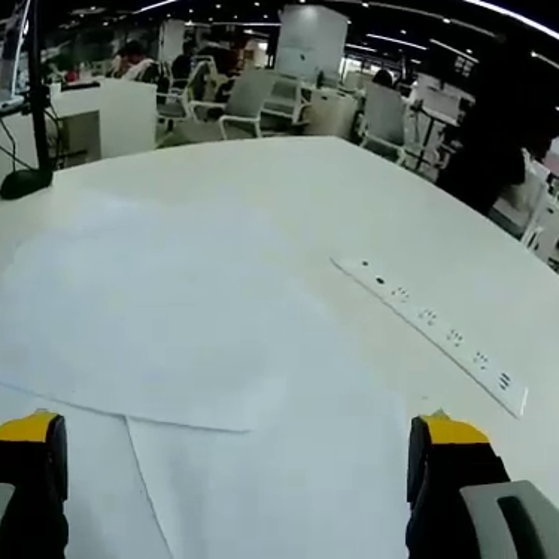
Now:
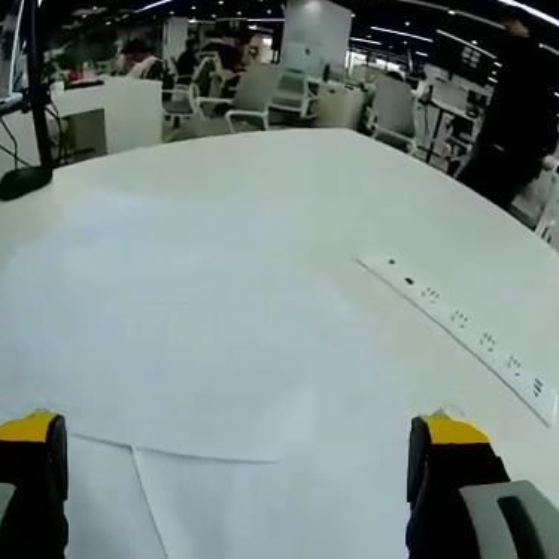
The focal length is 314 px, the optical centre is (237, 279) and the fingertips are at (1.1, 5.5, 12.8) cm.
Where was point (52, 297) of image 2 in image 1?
[54, 288]
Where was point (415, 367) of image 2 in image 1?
[383, 359]
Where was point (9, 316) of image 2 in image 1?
[14, 305]
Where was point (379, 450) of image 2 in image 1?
[350, 432]
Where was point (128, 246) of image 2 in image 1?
[124, 245]
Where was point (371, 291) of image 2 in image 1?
[346, 291]
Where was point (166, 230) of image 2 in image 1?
[158, 231]
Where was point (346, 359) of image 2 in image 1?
[319, 350]
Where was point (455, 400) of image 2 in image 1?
[422, 391]
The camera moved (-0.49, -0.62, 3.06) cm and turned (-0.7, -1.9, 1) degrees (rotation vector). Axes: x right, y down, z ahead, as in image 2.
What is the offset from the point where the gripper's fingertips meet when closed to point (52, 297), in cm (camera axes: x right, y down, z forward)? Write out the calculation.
In image 1: (54, 288)
Lens distortion: too large to triangulate
Estimated depth ~ 24.3 cm
Right of the camera ~ -16.3 cm
Down from the camera ~ 1.6 cm
Offset = (right, down, depth) - fingertips = (-16.3, 1.6, 24.3) - (1.1, 5.5, 12.8) = (-17.4, -3.9, 11.5) cm
Between the fingers? no
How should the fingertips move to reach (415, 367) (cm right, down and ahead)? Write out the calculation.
In image 1: (383, 359)
Lens distortion: too large to triangulate
Estimated depth ~ 21.9 cm
Right of the camera ~ 14.4 cm
Down from the camera ~ 7.2 cm
Offset = (right, down, depth) - fingertips = (14.4, 7.2, 21.9) - (1.1, 5.5, 12.8) = (13.3, 1.7, 9.1) cm
Between the fingers? no
